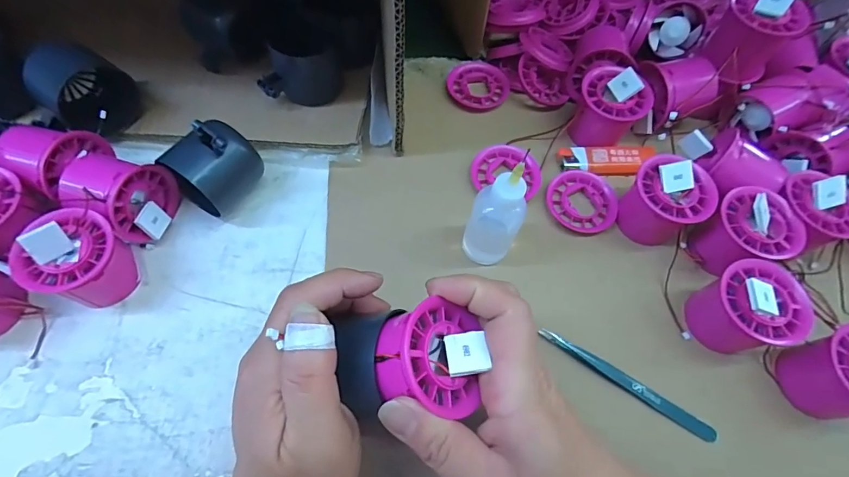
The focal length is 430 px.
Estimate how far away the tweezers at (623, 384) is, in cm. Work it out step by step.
Opposite edges: (541, 330), (716, 440)
Physical span across the view ~ 13.9 cm
Span in the image = sqrt((716 - 541)**2 + (440 - 330)**2) = 207 px
Distance = focal length * physical span / span in the image = 430 * 13.9 / 207 = 28.9 cm
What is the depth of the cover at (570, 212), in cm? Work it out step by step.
Opposite edges: (545, 202), (618, 202)
Physical span across the view ~ 5.9 cm
Span in the image = 618 - 545 = 73 px
Distance = focal length * physical span / span in the image = 430 * 5.9 / 73 = 34.8 cm
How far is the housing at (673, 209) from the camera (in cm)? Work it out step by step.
Opposite edges: (618, 201), (718, 200)
Physical span across the view ~ 7.5 cm
Span in the image = sqrt((718 - 618)**2 + (201 - 200)**2) = 100 px
Distance = focal length * physical span / span in the image = 430 * 7.5 / 100 = 32.2 cm
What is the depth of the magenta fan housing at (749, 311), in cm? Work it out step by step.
Opposite edges: (683, 309), (813, 309)
Physical span across the view ~ 8.8 cm
Span in the image = 813 - 683 = 130 px
Distance = focal length * physical span / span in the image = 430 * 8.8 / 130 = 29.1 cm
